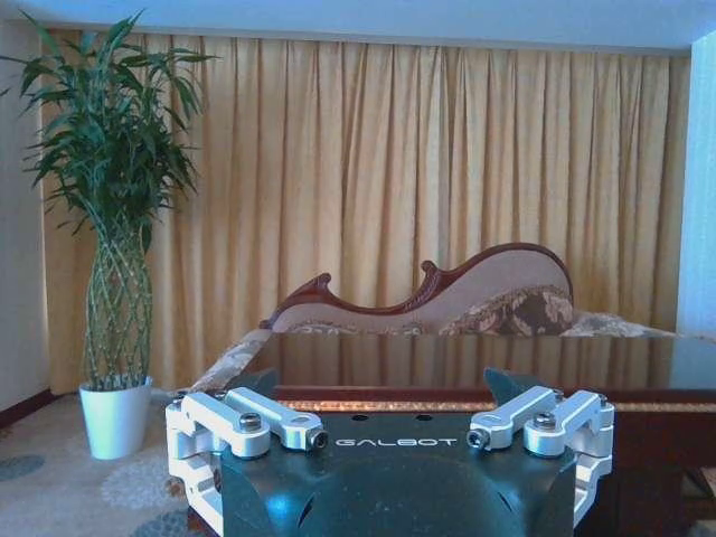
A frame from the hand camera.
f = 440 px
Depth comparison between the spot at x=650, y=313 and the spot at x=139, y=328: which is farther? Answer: The spot at x=650, y=313
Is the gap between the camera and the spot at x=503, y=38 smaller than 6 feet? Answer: No
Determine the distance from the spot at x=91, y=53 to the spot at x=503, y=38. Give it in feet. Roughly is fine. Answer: Approx. 8 feet
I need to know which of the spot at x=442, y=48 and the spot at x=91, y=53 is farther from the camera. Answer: The spot at x=442, y=48
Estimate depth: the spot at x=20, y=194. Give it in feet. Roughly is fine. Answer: Approx. 8 feet
